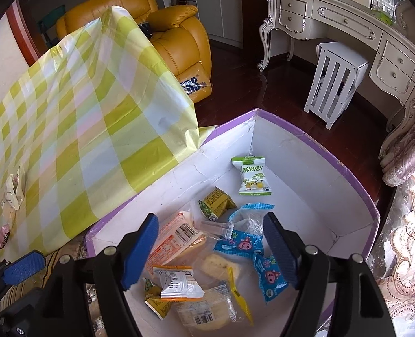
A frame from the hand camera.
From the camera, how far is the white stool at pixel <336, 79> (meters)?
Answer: 0.641
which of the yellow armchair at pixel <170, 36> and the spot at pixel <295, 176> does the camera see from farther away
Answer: yellow armchair at pixel <170, 36>
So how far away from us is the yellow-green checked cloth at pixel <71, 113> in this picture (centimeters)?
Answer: 26.7
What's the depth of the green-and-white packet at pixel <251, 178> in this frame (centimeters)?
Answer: 27.5
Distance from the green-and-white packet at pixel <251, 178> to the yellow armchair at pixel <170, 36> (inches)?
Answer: 37.4
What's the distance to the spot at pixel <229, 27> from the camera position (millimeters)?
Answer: 1415
